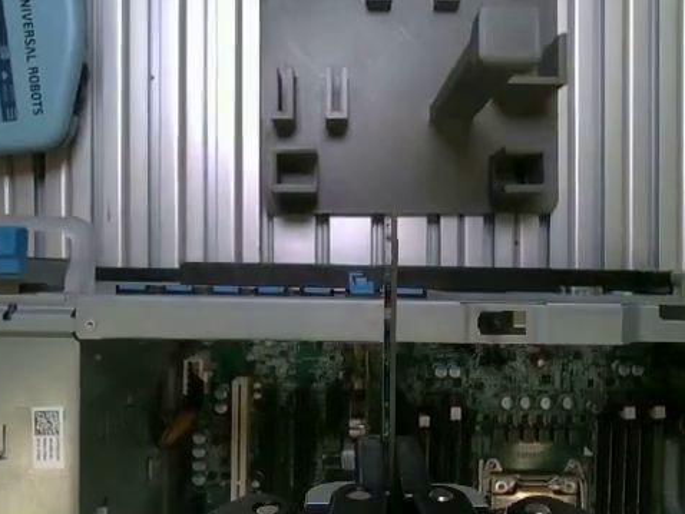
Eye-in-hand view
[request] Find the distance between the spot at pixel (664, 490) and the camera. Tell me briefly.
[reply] Looks like 37.6 centimetres.
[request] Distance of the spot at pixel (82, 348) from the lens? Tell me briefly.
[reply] Maybe 23.1 centimetres.
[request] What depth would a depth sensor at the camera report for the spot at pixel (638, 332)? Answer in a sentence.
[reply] Its depth is about 24.4 centimetres.
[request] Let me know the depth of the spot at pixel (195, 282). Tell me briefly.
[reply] Approximately 38.2 centimetres.
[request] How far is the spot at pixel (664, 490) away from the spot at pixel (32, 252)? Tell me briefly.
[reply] Just about 46.8 centimetres.
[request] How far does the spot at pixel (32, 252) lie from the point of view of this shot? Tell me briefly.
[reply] Roughly 39.3 centimetres.
